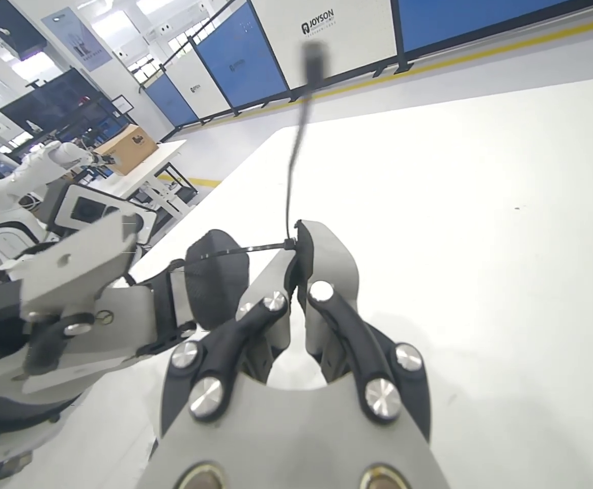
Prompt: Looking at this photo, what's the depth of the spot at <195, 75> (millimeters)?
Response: 3414 millimeters

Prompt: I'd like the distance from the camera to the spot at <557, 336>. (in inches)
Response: 5.5 inches

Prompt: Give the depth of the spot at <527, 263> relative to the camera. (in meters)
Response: 0.172 meters

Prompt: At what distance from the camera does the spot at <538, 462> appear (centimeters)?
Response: 11.8 centimeters

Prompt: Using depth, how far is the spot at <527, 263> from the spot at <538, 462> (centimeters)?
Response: 13.2 centimeters

